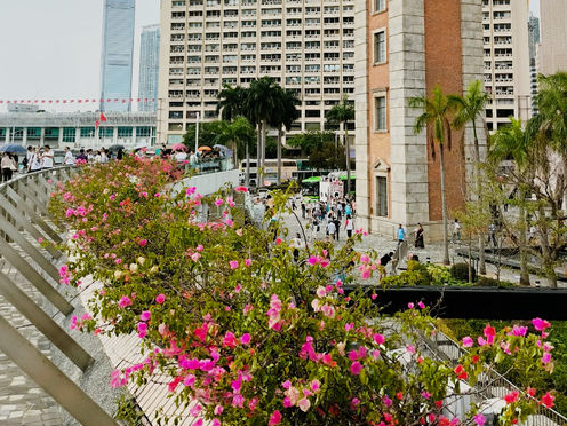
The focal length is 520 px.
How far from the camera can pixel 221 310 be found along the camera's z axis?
337 cm

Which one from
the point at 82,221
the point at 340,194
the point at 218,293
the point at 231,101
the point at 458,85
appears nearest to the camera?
the point at 218,293

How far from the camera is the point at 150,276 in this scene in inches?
168

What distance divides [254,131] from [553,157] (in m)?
50.0

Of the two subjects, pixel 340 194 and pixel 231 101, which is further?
pixel 231 101

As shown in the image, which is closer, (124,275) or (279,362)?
(279,362)

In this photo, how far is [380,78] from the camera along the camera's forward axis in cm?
2784

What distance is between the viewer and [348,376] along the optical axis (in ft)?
8.53

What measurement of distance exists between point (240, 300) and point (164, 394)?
97 cm

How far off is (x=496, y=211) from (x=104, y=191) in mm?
14733

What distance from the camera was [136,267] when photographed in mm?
4044

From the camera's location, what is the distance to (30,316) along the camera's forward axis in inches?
156

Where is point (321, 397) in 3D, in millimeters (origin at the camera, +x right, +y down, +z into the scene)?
(175, 835, 2372)

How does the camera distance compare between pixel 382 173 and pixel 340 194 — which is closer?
pixel 382 173

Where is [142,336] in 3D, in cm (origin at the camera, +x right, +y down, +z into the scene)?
(-93, 81, 348)

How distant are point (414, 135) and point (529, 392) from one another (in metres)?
25.0

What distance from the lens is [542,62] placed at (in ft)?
135

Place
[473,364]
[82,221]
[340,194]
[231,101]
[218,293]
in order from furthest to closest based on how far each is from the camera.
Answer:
1. [231,101]
2. [340,194]
3. [82,221]
4. [218,293]
5. [473,364]

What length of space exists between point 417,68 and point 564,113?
7.87 metres

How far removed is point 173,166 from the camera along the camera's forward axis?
53.2 feet

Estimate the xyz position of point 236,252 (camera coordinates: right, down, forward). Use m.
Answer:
(-0.36, 0.30, 4.03)

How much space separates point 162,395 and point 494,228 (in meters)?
18.1

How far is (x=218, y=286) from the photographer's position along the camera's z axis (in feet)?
12.5
